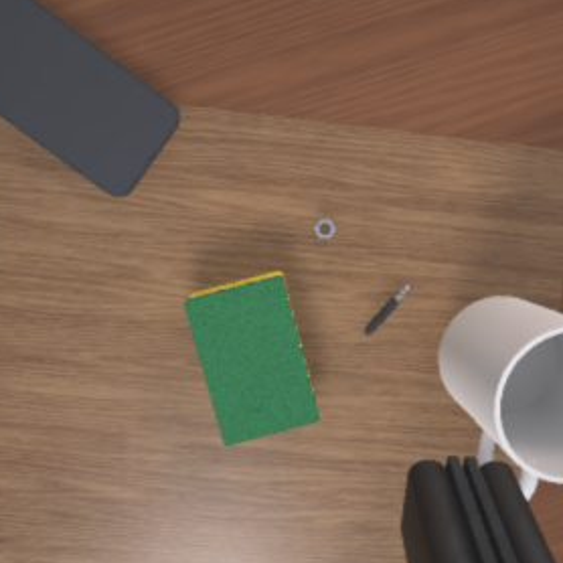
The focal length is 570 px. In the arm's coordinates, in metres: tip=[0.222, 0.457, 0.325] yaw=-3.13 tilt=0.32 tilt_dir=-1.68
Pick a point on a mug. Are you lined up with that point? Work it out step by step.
Mug: pixel (549, 393)
Where the gripper would land: (318, 283)
Offset right in the image ≈ 0.171 m
Offset up in the image ≈ -0.077 m
Image right, in the arm's axes = (cos(yaw), sin(yaw)) = (cos(-3.13), sin(-3.13)) = (-1.000, -0.012)
Image up, in the arm's axes = (-sin(yaw), cos(yaw)) = (0.012, -1.000)
Move = offset right × image right + offset up × image up = 0.171 × (-1.000, -0.012) + (-0.077) × (0.012, -1.000) = (-0.172, 0.075) m
New position = tip + move = (0.222, 0.457) + (-0.172, 0.075) = (0.050, 0.532) m
Length of the move = √((-0.172)² + 0.075²) = 0.188 m
Lined up (within 0.02 m)? 0.188 ≥ 0.02, so no
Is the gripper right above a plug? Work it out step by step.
Plug: pixel (385, 312)
Where the gripper would land: (318, 283)
Offset right in the image ≈ 0.048 m
Offset up in the image ≈ -0.020 m
Image right, in the arm's axes = (cos(yaw), sin(yaw)) = (cos(-3.13), sin(-3.13)) = (-1.000, -0.012)
Image up, in the arm's axes = (-sin(yaw), cos(yaw)) = (0.012, -1.000)
Move = offset right × image right + offset up × image up = 0.048 × (-1.000, -0.012) + (-0.020) × (0.012, -1.000) = (-0.048, 0.019) m
New position = tip + move = (0.222, 0.457) + (-0.048, 0.019) = (0.174, 0.476) m
Length of the move = √((-0.048)² + 0.019²) = 0.052 m
Lined up (within 0.02 m)? 0.052 ≥ 0.02, so no
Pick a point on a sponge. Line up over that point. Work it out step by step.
Sponge: pixel (252, 357)
Where the gripper would land: (318, 283)
Offset right in the image ≈ -0.047 m
Offset up in the image ≈ -0.046 m
Image right, in the arm's axes = (cos(yaw), sin(yaw)) = (cos(-3.13), sin(-3.13)) = (-1.000, -0.012)
Image up, in the arm's axes = (-sin(yaw), cos(yaw)) = (0.012, -1.000)
Move = offset right × image right + offset up × image up = -0.047 × (-1.000, -0.012) + (-0.046) × (0.012, -1.000) = (0.046, 0.047) m
New position = tip + move = (0.222, 0.457) + (0.046, 0.047) = (0.268, 0.504) m
Length of the move = √(0.046² + 0.047²) = 0.066 m
Lined up before moving (within 0.02 m)? 0.066 ≥ 0.02, so no
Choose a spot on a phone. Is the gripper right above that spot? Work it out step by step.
Phone: pixel (53, 84)
Where the gripper would land: (318, 283)
Offset right in the image ≈ -0.181 m
Offset up in the image ≈ 0.130 m
Image right, in the arm's axes = (cos(yaw), sin(yaw)) = (cos(-3.13), sin(-3.13)) = (-1.000, -0.012)
Image up, in the arm's axes = (-sin(yaw), cos(yaw)) = (0.012, -1.000)
Move = offset right × image right + offset up × image up = -0.181 × (-1.000, -0.012) + 0.130 × (0.012, -1.000) = (0.183, -0.128) m
New position = tip + move = (0.222, 0.457) + (0.183, -0.128) = (0.405, 0.329) m
Length of the move = √(0.183² + (-0.128)²) = 0.223 m
Lined up (within 0.02 m)? 0.223 ≥ 0.02, so no
